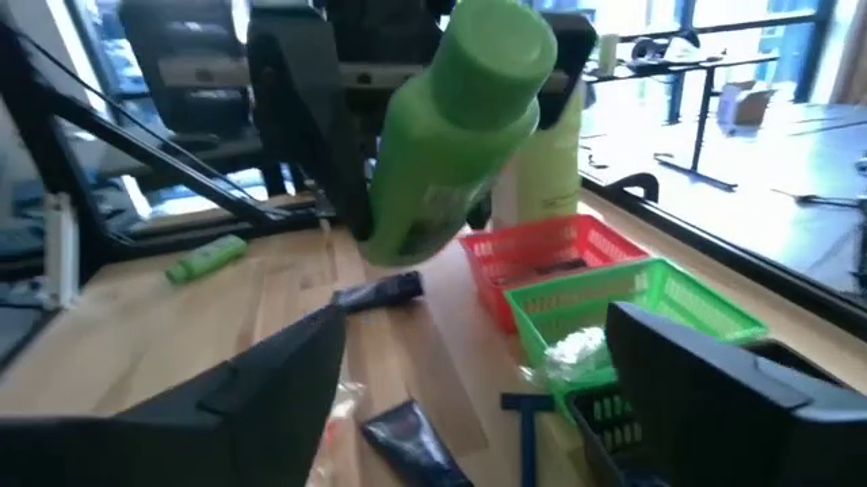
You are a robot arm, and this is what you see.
to reach the black basket near (x=600, y=410) the gripper should move how much each direction in its frame
[mm] A rough figure will do. Say it as you would aloud. eighty-five millimetres to the right, then one hundred thirty-three millimetres down, then one hundred sixteen millimetres forward
Okay so which is closer to the fingers, the green bottle near (x=462, y=115) or the green basket near (x=561, y=305)? the green bottle
